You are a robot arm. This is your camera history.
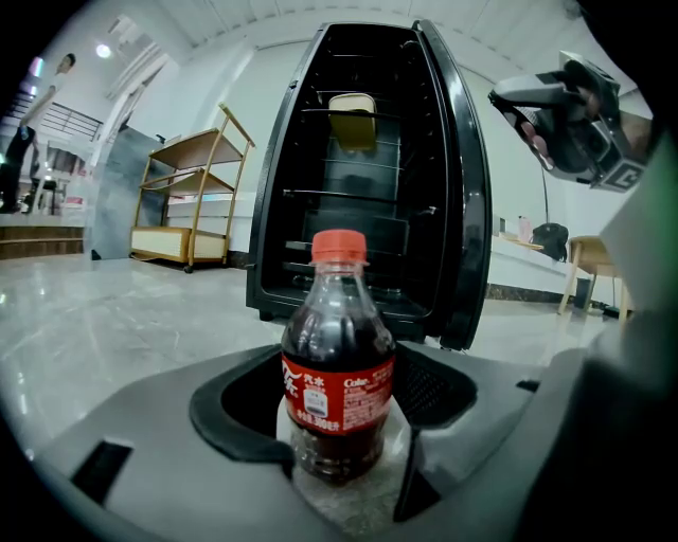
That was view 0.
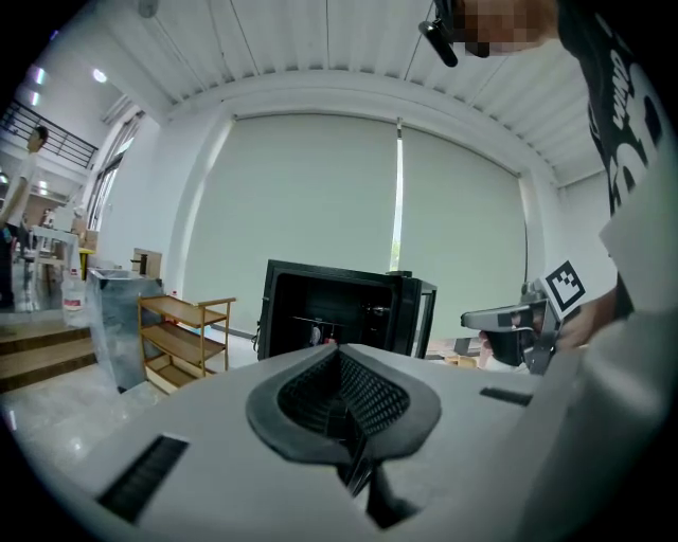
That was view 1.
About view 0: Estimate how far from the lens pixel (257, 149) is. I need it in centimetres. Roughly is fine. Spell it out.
Eighty-one centimetres.
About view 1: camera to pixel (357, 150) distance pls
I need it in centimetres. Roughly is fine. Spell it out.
One hundred twenty-one centimetres.
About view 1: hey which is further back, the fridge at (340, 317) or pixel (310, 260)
Pixel (310, 260).
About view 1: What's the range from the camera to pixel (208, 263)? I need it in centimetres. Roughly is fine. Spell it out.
One hundred fifteen centimetres.
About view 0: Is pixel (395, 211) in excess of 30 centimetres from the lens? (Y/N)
Y.
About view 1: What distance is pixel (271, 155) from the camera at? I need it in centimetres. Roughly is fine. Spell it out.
One hundred twenty centimetres.
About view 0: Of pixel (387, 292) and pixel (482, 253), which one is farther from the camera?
Pixel (387, 292).
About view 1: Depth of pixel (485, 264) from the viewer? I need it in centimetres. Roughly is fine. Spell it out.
One hundred seventeen centimetres.
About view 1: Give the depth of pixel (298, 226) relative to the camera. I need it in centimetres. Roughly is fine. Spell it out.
One hundred eighteen centimetres.
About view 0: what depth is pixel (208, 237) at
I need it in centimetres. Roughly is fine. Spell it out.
Sixty-seven centimetres.
